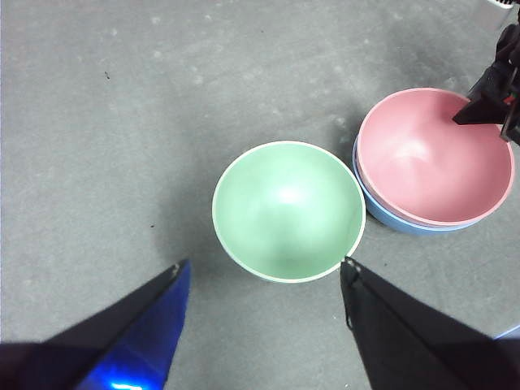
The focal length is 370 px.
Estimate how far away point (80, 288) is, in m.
0.406
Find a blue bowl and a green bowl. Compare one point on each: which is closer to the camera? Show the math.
Blue bowl: at (379, 213), depth ≈ 37.9 cm
Green bowl: at (289, 202), depth ≈ 43.6 cm
Compare the depths: 37.9 < 43.6
Closer: blue bowl
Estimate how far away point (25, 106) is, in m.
0.518
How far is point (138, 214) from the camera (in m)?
0.444
